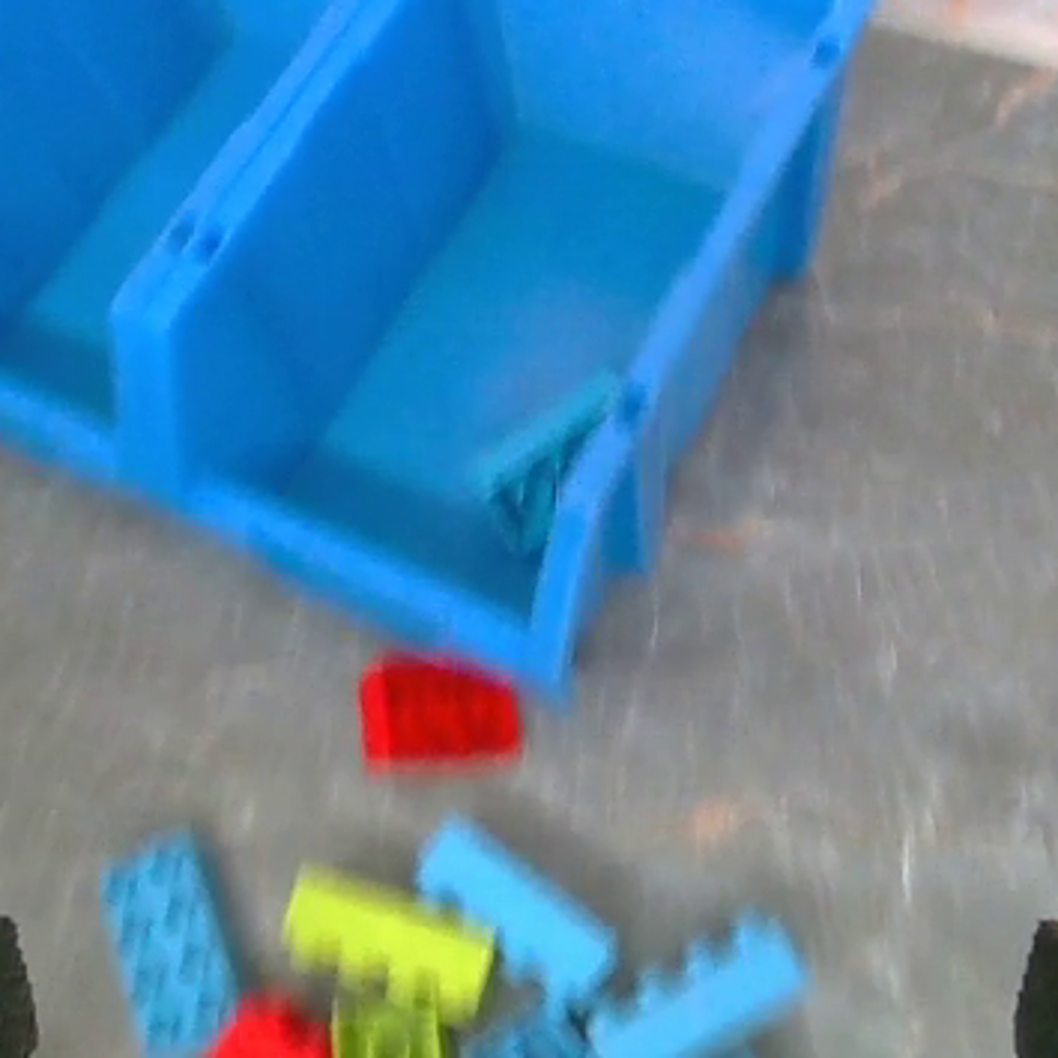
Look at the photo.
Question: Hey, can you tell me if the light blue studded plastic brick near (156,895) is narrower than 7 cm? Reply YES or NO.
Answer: YES

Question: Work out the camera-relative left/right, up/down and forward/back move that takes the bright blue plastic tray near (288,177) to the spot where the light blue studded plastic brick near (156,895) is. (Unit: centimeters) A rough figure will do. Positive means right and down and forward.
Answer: -4, 23, 0

